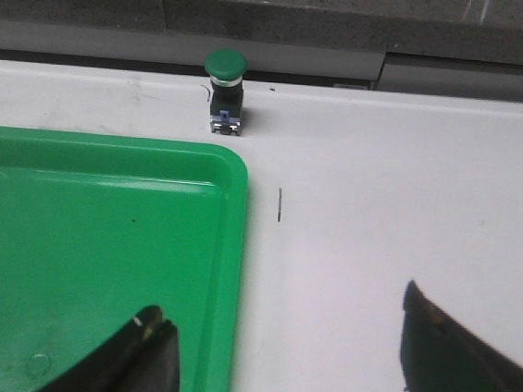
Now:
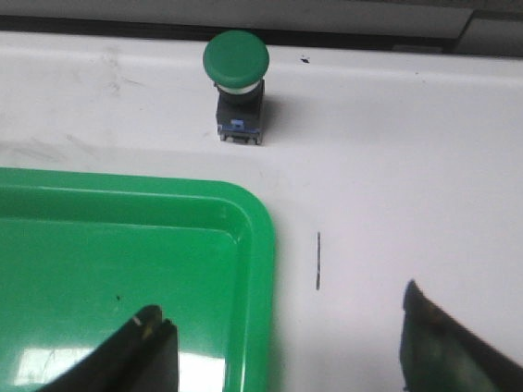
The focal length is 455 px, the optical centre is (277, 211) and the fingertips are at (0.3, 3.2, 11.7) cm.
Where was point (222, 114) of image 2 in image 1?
[214, 105]
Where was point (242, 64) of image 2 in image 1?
[229, 63]
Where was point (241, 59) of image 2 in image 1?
[228, 60]
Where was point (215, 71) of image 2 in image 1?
[210, 67]
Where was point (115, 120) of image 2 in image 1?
[135, 118]
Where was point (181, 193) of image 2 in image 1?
[182, 149]
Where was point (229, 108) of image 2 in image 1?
[219, 101]
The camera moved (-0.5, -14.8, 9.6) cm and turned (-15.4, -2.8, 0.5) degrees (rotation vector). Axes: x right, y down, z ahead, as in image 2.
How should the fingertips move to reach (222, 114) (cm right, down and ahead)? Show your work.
Match in image 1: (214, 105)
Lens distortion: small
Corrected for the turn = (214, 105) rotated by (15.4, 2.8, -0.5) degrees = (230, -35)
Shift in y = -35 - 114 = -149 px
Pixels from centre = -35 - 211 = -246 px
Depth = (focal length * move down - pixels from centre * move ahead) / shift = (455 * (-14.8) - (-246) * 9.6) / (-149) = (-6734 - (-2361.6)) / (-149) = -4372.4 / (-149) = 29.3 cm
Right of the camera = (x - centre x) * depth / focal length = (222 - 277) * 29.3 / 455 = -3.5 cm
Down from the camera = (y - centre y) * depth / focal length = (114 - 211) * 29.3 / 455 = -6.2 cm
Offset = (right, down, depth) - fingertips = (-3.5, -6.2, 29.3) - (0.3, 3.2, 11.7) = (-3.8, -9.4, 17.6) cm
If I closed now, would that point be between the fingertips? no
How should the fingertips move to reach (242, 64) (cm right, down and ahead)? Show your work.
Match in image 1: (229, 63)
Lens distortion: small
Corrected for the turn = (229, 63) rotated by (15.4, 2.8, -0.5) degrees = (244, -88)
Shift in y = -88 - 64 = -152 px
Pixels from centre = -88 - 211 = -299 px
Depth = (focal length * move down - pixels from centre * move ahead) / shift = (455 * (-14.8) - (-299) * 9.6) / (-152) = (-6734 - (-2870.4)) / (-152) = -3863.6 / (-152) = 25.4 cm
Right of the camera = (x - centre x) * depth / focal length = (242 - 277) * 25.4 / 455 = -2.0 cm
Down from the camera = (y - centre y) * depth / focal length = (64 - 211) * 25.4 / 455 = -8.2 cm
Offset = (right, down, depth) - fingertips = (-2.0, -8.2, 25.4) - (0.3, 3.2, 11.7) = (-2.3, -11.4, 13.7) cm
If I closed now, would that point be between the fingertips? no
